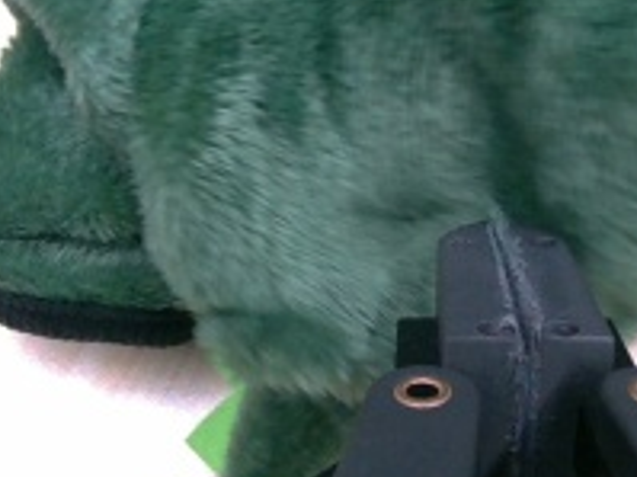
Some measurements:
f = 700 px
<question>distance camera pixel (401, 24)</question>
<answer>About 10.5 centimetres</answer>
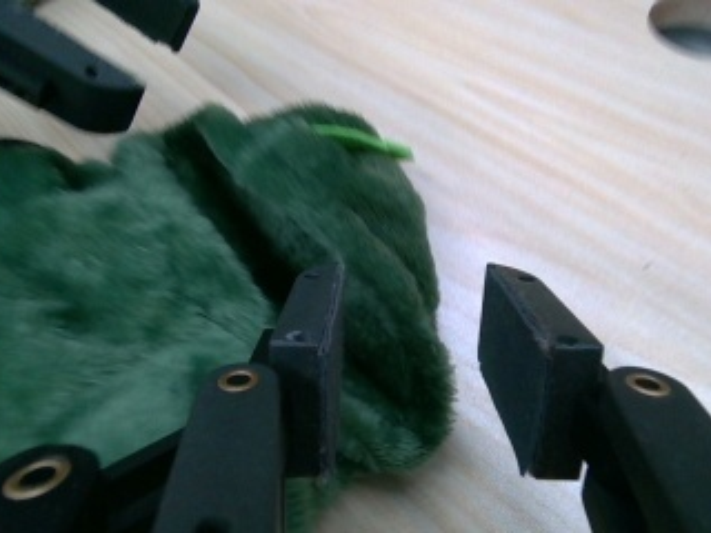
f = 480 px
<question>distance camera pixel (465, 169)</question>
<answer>About 18.4 centimetres</answer>
